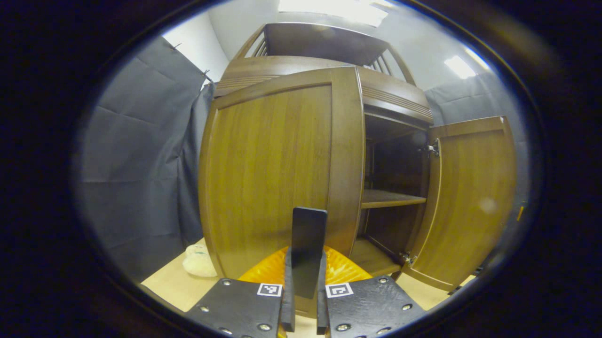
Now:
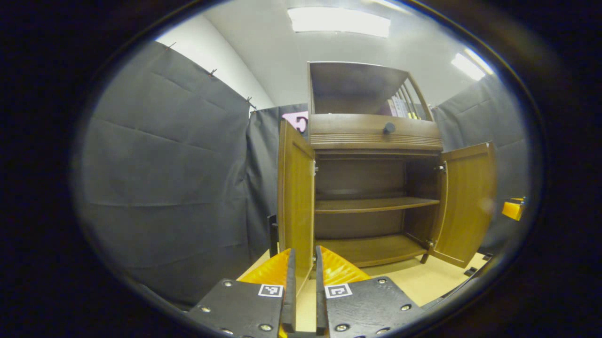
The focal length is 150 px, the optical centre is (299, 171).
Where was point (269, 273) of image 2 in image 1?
on the gripper
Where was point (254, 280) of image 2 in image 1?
on the gripper
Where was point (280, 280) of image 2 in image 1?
on the gripper
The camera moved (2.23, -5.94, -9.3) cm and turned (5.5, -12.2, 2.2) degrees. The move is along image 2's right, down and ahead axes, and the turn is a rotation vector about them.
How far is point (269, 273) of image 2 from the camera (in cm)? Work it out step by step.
In image 1: it moves with the camera, so can't triangulate
Estimated depth ≈ 8.1 cm
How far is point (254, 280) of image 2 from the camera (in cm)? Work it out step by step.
In image 1: it moves with the camera, so can't triangulate
Estimated depth ≈ 7.1 cm
